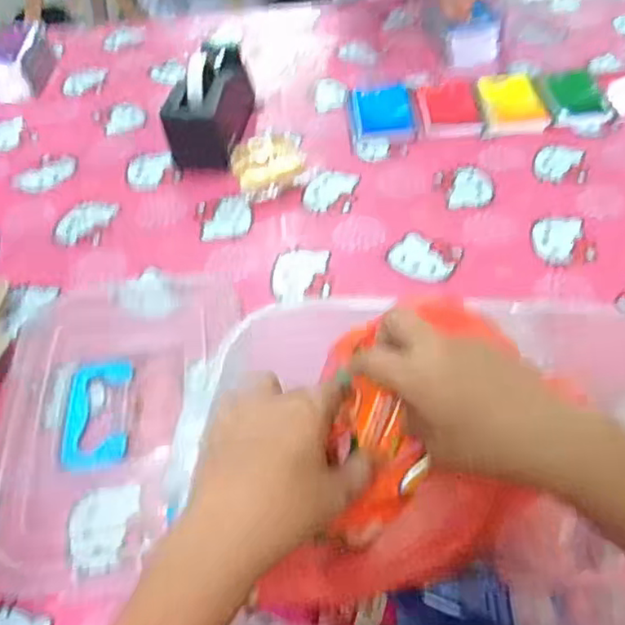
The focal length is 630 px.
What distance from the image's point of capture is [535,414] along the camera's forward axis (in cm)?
31.3

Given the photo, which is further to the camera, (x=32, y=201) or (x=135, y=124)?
(x=135, y=124)

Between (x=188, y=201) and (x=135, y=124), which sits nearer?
(x=188, y=201)

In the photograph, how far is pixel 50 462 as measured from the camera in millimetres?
614

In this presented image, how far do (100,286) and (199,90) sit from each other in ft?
0.961

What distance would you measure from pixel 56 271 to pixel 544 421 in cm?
65.5

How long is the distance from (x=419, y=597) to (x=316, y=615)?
0.259 feet

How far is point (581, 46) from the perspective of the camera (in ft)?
3.618

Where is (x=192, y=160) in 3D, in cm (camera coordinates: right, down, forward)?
(-16.2, -21.0, 88.7)

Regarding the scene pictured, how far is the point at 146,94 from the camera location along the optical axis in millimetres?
1049

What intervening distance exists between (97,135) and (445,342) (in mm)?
815

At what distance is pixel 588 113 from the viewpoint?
36.19 inches

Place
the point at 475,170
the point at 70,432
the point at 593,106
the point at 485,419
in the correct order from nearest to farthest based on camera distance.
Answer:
the point at 485,419
the point at 70,432
the point at 475,170
the point at 593,106

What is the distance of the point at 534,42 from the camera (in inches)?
43.74

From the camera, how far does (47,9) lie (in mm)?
2227

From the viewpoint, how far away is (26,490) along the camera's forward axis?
594 millimetres

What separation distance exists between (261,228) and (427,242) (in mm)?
213

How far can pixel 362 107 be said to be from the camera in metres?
0.953

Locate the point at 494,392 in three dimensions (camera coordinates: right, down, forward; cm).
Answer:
(9.6, 4.2, 32.4)

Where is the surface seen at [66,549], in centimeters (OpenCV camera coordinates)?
(-20.8, 20.3, 56.3)

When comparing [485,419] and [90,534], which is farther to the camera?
[90,534]

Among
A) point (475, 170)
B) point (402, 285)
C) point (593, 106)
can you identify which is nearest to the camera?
point (402, 285)

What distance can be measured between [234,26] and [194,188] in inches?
19.29
